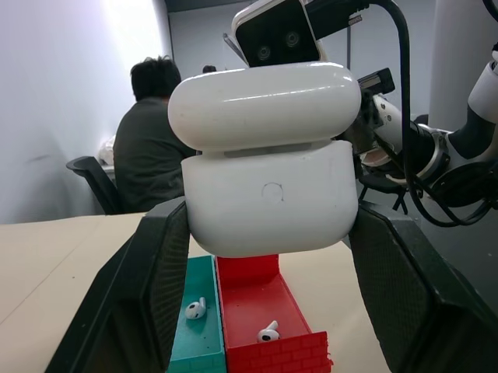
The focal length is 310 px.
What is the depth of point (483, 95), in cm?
28.2
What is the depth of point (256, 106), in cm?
7.8
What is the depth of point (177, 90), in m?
0.08
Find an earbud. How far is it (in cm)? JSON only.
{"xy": [196, 310], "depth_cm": 32.8}
